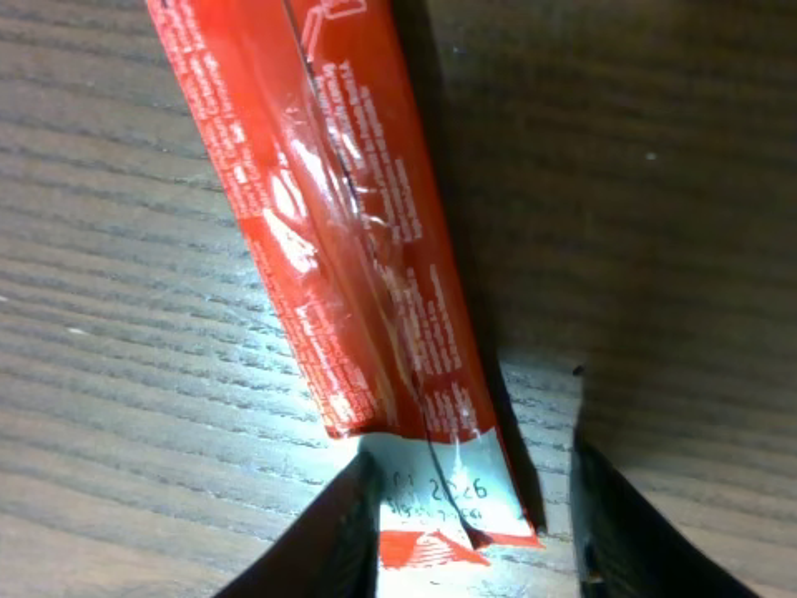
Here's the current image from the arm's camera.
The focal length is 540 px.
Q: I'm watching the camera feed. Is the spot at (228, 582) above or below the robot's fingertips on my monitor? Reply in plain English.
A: In the image, the spot at (228, 582) is below the robot's fingertips.
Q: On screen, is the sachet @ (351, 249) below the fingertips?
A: No.
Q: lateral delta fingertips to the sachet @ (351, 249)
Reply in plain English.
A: My estimate is 1.6 cm left.
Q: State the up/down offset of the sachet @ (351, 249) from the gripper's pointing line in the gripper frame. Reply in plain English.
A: Should be 4.5 cm up.
